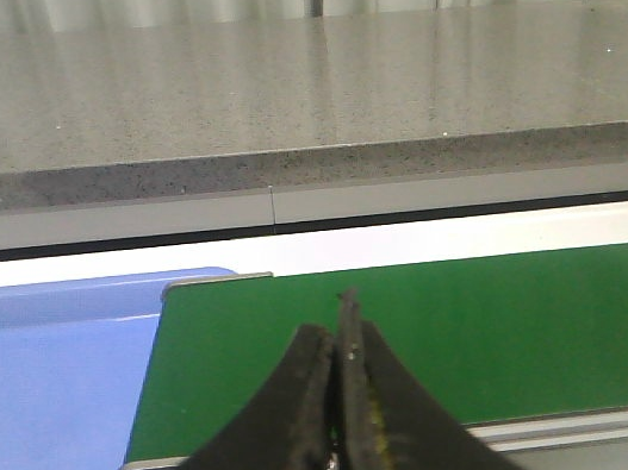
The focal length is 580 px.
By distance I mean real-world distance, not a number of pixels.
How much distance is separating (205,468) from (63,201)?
1.818 ft

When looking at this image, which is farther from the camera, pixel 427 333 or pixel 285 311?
pixel 285 311

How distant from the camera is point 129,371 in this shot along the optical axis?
44.7cm

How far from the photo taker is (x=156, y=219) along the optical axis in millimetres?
592

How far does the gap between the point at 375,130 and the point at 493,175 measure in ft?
0.42

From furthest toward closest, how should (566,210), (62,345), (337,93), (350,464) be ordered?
(337,93) > (566,210) > (62,345) > (350,464)

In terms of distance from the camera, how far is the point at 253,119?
2.069ft

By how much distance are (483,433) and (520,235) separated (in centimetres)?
29.6

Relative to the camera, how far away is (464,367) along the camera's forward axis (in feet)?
1.11

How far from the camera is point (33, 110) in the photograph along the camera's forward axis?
2.304 feet

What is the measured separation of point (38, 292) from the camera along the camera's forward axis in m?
0.49

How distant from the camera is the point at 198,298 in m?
0.41

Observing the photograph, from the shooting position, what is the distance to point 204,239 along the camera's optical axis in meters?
0.61

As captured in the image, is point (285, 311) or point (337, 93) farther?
point (337, 93)

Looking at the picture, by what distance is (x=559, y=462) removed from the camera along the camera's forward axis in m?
0.35

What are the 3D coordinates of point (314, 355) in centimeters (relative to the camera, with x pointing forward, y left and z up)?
(9.8, 0.0, -2.0)

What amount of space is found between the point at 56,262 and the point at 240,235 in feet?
0.59

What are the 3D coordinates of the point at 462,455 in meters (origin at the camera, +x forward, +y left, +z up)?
(0.069, -0.017, -0.026)

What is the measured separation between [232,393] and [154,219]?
0.981 feet

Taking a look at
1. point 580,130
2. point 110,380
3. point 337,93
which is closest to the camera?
point 110,380

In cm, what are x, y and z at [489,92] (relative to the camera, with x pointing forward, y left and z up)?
(65.4, -19.8, 16.2)

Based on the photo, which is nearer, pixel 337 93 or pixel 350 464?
pixel 350 464

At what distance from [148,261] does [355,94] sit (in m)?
0.30
